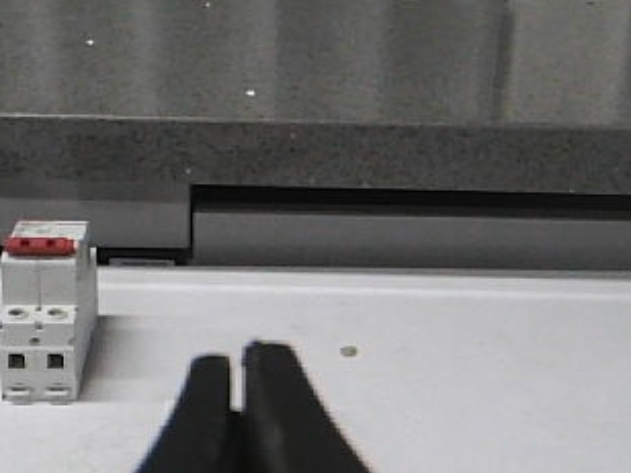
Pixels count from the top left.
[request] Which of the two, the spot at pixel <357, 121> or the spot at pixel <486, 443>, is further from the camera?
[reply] The spot at pixel <357, 121>.
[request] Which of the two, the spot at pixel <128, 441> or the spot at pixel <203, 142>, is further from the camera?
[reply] The spot at pixel <203, 142>.
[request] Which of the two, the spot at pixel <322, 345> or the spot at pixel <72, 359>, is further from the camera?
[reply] The spot at pixel <322, 345>.
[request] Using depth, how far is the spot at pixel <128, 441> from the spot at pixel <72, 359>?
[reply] 43 mm.
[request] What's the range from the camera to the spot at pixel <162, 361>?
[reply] 490 mm.
